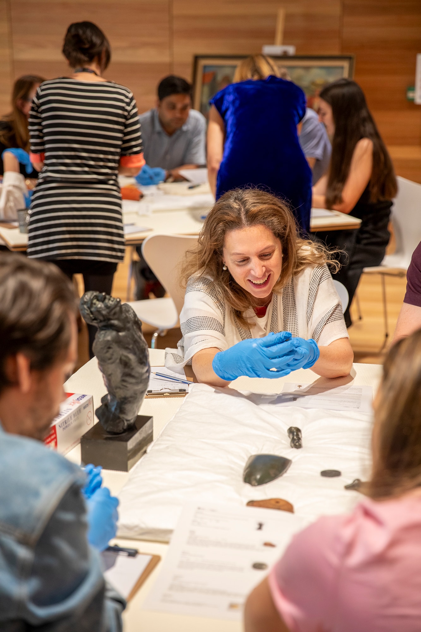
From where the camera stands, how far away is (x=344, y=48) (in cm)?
577

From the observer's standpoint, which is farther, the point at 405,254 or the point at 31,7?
the point at 31,7

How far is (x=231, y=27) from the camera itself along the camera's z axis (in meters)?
5.79

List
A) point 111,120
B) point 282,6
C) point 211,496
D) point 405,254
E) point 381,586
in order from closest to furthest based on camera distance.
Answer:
point 381,586, point 211,496, point 111,120, point 405,254, point 282,6

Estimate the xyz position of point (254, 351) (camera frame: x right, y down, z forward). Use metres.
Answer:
(0.10, 0.08, 1.48)

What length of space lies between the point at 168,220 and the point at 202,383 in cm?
174

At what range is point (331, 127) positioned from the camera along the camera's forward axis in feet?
10.4

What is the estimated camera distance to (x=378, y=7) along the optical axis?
5648 millimetres

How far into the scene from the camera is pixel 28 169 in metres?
3.51

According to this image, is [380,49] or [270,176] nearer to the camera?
[270,176]

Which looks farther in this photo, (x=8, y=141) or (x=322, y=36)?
(x=322, y=36)

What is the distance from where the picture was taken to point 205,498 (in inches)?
42.4

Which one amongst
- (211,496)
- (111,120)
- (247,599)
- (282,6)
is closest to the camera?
(247,599)

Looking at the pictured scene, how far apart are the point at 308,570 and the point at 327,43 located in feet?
19.3

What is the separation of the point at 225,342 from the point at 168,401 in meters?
0.27

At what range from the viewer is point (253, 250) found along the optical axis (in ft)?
5.59

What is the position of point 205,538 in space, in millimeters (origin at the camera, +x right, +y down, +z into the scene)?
(-8, 343, 968)

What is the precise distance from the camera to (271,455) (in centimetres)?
118

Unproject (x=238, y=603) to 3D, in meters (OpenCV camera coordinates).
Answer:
(0.04, 0.39, 0.85)

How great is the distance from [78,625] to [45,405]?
0.25 meters

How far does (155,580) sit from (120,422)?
0.39 metres

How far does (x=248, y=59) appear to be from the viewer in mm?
2709

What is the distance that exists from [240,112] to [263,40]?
11.9ft
